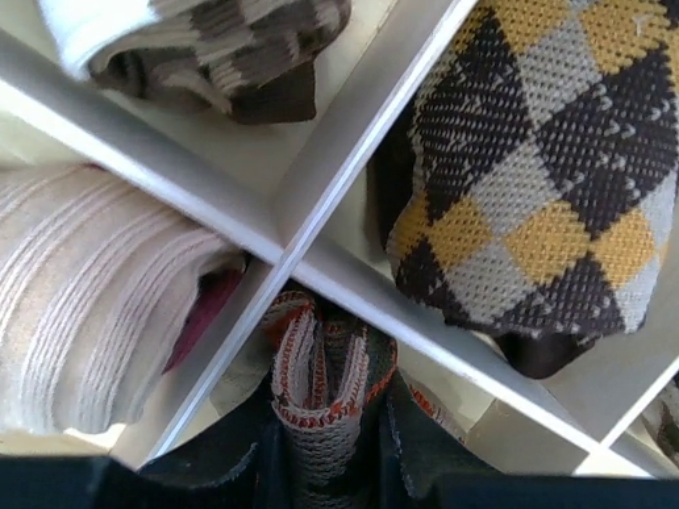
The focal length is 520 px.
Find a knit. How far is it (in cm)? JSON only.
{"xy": [73, 271], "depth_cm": 8.5}
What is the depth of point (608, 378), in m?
0.15
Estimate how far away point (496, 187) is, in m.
0.10
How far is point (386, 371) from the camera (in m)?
0.12
